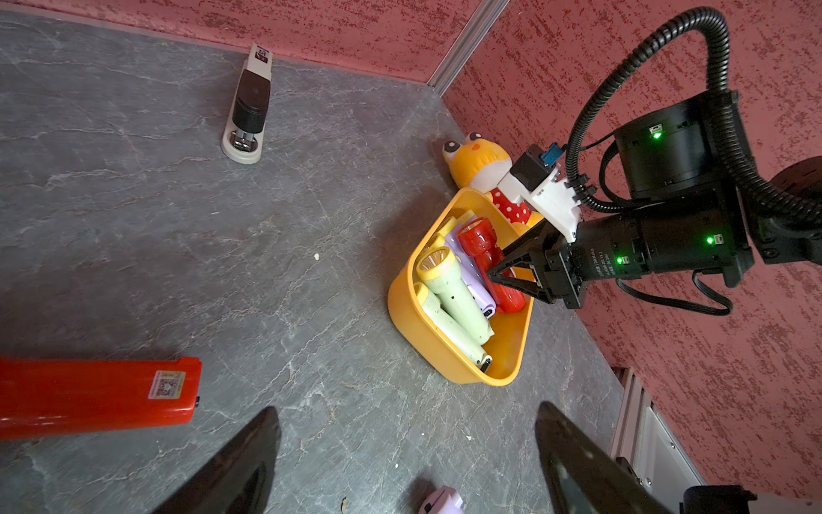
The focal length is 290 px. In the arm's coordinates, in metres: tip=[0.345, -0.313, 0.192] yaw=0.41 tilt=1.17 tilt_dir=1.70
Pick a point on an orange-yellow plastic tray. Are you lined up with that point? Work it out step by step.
Orange-yellow plastic tray: at (415, 325)
Spot straight below the gripper: (277, 450)
Error right in the picture ~ 0.096 m
Error up in the picture ~ 0.098 m
Picture right, in the arm's axes = (cos(yaw), sin(yaw)) = (cos(0.41), sin(0.41)) = (0.917, 0.399)
Picture up, in the arm's axes = (-sin(yaw), cos(yaw)) = (-0.399, 0.917)
Move = error right * picture right + error up * picture up = 0.096 * (0.917, 0.399) + 0.098 * (-0.399, 0.917) = (0.049, 0.128) m
Goal = tip + move = (0.345, -0.313) + (0.049, 0.128) = (0.394, -0.185) m
Distance to move = sqrt(0.049**2 + 0.128**2) = 0.137 m
Lined up (within 0.02 m)? 0.137 >= 0.02, so no
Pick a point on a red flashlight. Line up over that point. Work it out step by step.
Red flashlight: at (478, 236)
Spot straight below the gripper: (277, 450)
Error right in the picture ~ 0.171 m
Error up in the picture ~ 0.213 m
Picture right, in the arm's axes = (cos(yaw), sin(yaw)) = (cos(0.41), sin(0.41)) = (0.917, 0.399)
Picture up, in the arm's axes = (-sin(yaw), cos(yaw)) = (-0.399, 0.917)
Move = error right * picture right + error up * picture up = 0.171 * (0.917, 0.399) + 0.213 * (-0.399, 0.917) = (0.072, 0.264) m
Goal = tip + move = (0.345, -0.313) + (0.072, 0.264) = (0.417, -0.049) m
Distance to move = sqrt(0.072**2 + 0.264**2) = 0.274 m
Lined up already (within 0.02 m)? 0.274 >= 0.02, so no
